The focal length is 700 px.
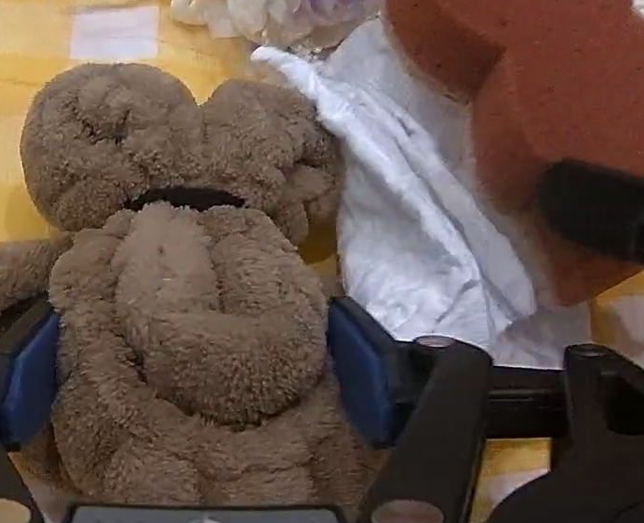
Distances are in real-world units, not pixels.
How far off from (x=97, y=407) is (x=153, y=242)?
3.5cm

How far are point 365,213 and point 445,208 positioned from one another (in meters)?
0.022

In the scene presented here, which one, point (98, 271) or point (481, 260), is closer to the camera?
point (98, 271)

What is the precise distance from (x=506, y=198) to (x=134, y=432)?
4.30 inches

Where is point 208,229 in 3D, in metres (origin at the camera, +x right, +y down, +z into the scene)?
(-0.023, -0.007, 0.143)

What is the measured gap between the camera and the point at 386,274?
0.180 metres

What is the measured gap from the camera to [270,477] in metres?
0.122

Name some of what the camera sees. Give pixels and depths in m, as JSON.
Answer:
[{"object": "plush bear", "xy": [192, 309], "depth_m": 0.126}]

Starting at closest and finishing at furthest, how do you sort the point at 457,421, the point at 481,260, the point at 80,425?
the point at 457,421
the point at 80,425
the point at 481,260

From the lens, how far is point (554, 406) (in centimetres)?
9.7

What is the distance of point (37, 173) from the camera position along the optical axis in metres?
0.162

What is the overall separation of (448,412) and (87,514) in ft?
0.150

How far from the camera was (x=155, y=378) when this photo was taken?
121mm

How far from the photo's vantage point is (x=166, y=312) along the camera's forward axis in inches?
4.87

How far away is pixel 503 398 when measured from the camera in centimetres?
9.8

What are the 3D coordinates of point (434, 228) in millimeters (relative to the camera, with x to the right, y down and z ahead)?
(28, -8, 176)

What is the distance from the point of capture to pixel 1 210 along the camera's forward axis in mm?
192

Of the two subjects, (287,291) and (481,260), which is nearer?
(287,291)
